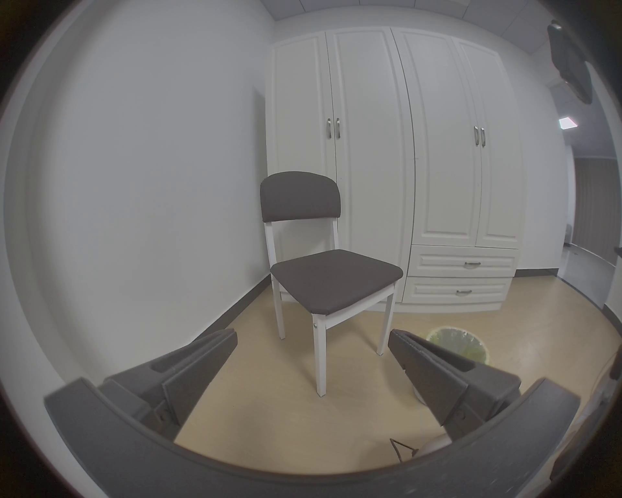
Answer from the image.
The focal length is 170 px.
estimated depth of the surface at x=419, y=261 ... 32 inches
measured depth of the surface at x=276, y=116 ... 31 inches
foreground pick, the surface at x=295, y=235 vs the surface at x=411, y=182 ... The surface at x=411, y=182
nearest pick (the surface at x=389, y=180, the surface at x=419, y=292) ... The surface at x=389, y=180
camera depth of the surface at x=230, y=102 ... 31 inches
